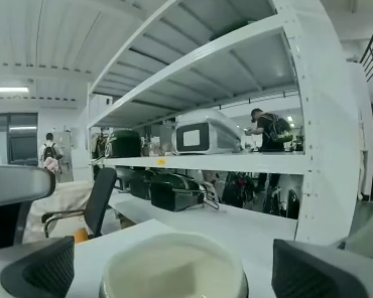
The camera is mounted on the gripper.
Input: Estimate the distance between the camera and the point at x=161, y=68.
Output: Approx. 134.6 cm.
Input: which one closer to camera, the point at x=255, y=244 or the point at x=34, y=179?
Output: The point at x=34, y=179.
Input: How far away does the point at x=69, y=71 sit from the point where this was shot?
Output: Approx. 241.6 cm.
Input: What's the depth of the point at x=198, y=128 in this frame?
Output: Approx. 75.9 cm.
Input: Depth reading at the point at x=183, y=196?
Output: Approx. 98.7 cm.
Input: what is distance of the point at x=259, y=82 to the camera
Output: Approx. 83.2 cm.
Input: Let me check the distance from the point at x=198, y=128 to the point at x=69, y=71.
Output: Approx. 324.0 cm.
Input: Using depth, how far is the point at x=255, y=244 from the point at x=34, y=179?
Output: Approx. 76.3 cm.
